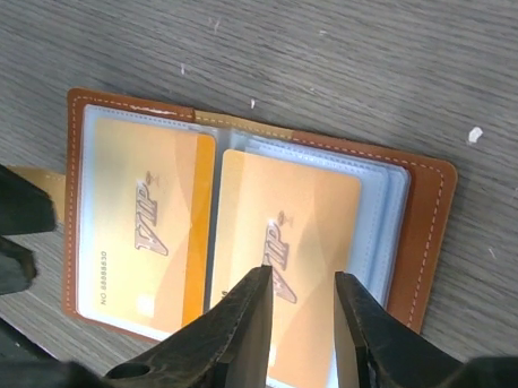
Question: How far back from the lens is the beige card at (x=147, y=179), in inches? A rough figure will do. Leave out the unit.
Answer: 8

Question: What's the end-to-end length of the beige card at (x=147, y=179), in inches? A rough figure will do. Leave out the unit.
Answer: 3

